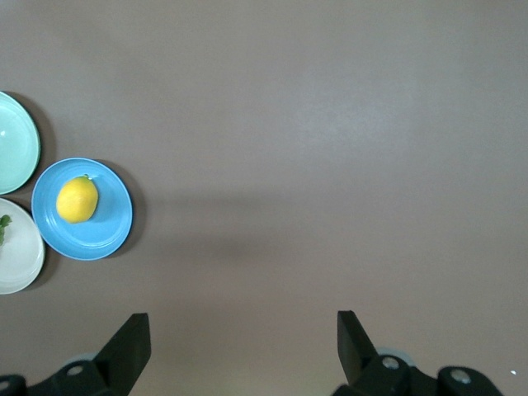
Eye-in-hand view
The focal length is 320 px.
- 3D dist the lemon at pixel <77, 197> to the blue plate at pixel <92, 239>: 0.102 meters.
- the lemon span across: 0.074 meters.
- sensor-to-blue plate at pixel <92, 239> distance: 0.625 meters.
